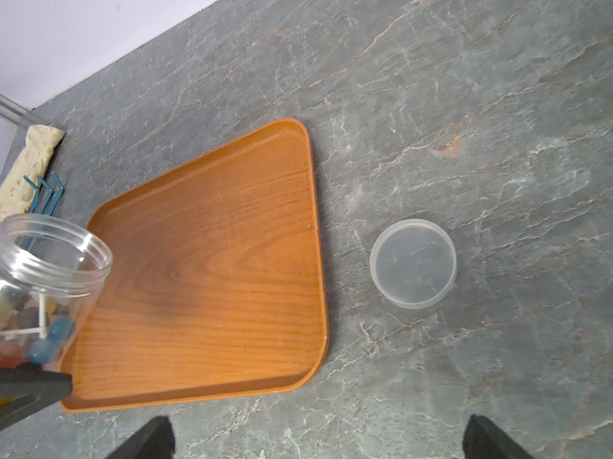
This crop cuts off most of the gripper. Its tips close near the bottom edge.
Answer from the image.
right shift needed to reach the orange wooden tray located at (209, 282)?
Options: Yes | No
No

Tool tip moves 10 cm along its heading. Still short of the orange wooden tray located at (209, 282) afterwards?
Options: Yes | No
Yes

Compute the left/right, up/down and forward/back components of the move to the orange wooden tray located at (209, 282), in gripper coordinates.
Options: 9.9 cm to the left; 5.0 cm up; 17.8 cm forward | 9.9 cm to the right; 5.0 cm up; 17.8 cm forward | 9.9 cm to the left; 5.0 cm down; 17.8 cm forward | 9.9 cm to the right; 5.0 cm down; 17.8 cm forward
9.9 cm to the left; 5.0 cm down; 17.8 cm forward

